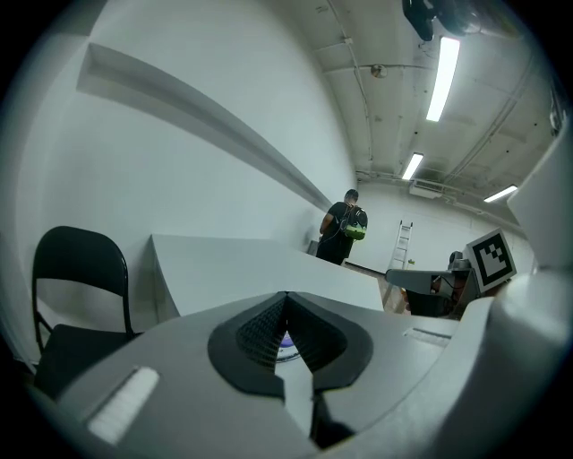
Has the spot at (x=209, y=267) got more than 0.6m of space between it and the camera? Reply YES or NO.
NO.
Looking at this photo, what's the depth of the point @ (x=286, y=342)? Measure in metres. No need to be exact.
0.2m.
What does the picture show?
A fisheye view past a dark gripper shows pale tables, a black chair, a person in dark clothes and a ladder in a white room.
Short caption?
Gripper over a table in a white room
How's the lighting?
Somewhat dim, with bright ceiling lights
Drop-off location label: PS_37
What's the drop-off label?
The drop-off label is PS_37.
